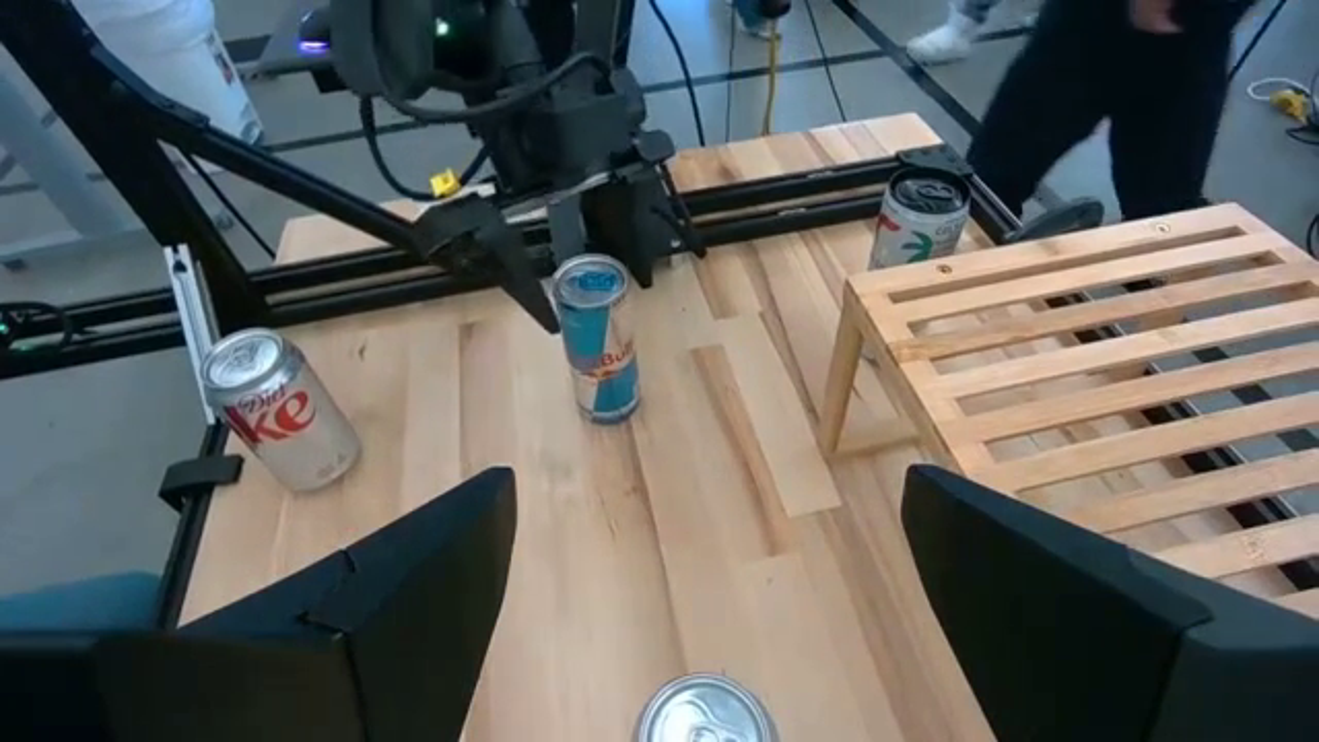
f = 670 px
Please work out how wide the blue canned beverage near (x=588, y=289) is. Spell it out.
five centimetres
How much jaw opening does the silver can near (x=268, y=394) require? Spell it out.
six centimetres
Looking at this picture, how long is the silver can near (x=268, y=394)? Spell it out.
thirteen centimetres
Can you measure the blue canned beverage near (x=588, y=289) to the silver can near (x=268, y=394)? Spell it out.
twenty-two centimetres
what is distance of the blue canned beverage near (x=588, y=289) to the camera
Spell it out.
forty-five centimetres
